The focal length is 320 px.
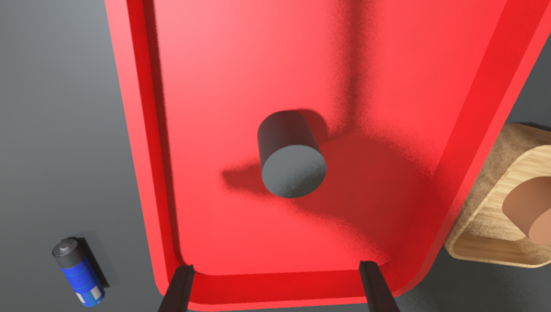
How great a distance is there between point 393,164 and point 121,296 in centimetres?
21.0

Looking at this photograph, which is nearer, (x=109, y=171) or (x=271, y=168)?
(x=271, y=168)

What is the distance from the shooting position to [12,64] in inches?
5.64

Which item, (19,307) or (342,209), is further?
(19,307)

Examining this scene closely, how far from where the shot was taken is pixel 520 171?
0.21m

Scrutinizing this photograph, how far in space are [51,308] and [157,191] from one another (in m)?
0.15

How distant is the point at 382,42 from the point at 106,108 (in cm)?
13.6

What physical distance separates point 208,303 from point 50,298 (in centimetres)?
11.6

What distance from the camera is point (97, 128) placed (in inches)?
6.45

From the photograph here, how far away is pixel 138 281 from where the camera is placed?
0.751 feet

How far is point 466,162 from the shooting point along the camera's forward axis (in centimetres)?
17.3

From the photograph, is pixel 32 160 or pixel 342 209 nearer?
pixel 32 160

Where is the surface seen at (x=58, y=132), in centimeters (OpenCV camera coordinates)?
(-10.9, -1.2, 16.3)

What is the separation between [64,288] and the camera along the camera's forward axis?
0.735 feet

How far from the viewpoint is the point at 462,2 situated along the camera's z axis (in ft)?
0.48

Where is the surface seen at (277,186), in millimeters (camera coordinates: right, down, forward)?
(1, 14, 148)

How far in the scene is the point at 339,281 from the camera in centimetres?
23.4
